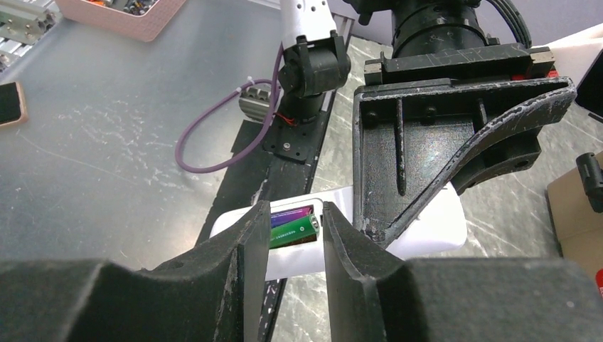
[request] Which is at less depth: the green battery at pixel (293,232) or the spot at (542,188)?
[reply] The green battery at pixel (293,232) is nearer the lens.
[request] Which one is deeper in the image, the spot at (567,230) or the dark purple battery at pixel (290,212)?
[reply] I'd go with the spot at (567,230).
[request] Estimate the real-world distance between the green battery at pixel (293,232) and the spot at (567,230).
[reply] Close to 50.7 cm.
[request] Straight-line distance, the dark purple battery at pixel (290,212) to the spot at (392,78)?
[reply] I'd say 9.2 cm.
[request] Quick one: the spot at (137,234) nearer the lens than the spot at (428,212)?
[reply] no
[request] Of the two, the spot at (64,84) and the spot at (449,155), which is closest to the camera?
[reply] The spot at (449,155), it seems.
